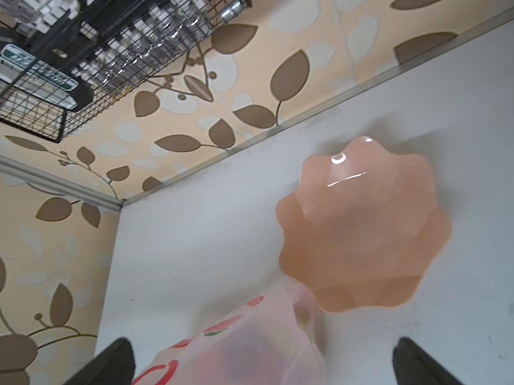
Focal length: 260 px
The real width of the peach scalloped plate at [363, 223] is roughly 231 millimetres.
